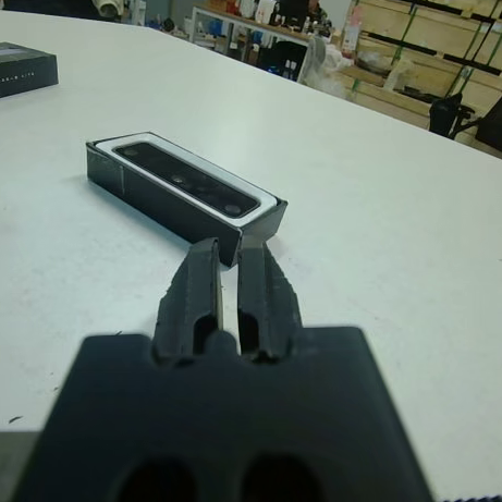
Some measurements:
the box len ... 4.4 inches
